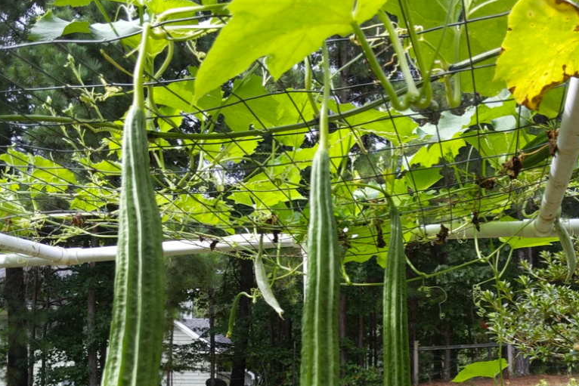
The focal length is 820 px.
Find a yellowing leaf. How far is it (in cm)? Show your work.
Pixel: (546, 47)
Opposite edges: (514, 97), (573, 4)
Apparent span = √((573 - 514)² + (97 - 4)²) = 110 px
True span ≈ 14.8 cm
Depth = focal length × true span / apparent span = 820 × 14.8 / 110 = 110.3 cm
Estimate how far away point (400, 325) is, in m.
1.05
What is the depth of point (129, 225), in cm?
88.4
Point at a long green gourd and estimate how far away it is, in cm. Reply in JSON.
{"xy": [135, 283], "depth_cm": 86.8}
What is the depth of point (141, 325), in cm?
85.7
